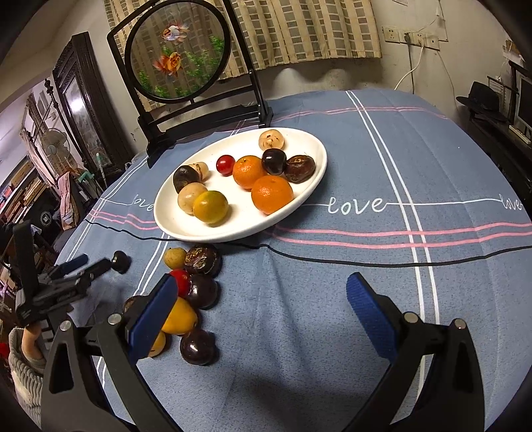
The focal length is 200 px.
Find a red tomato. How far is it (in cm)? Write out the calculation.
Location: (226, 162)
Edges: (222, 175), (227, 154)
Size in pixels = sqrt((227 - 222)^2 + (175 - 154)^2) = 22 px
Real size: about 3.3 cm
Distance from the camera = focal length * real size / size in pixels = 200 * 3.3 / 22 = 30.0 cm
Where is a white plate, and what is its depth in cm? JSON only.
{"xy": [305, 141], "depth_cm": 29.4}
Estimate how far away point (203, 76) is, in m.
0.39
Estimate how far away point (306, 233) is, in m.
0.20
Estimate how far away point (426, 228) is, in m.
0.15
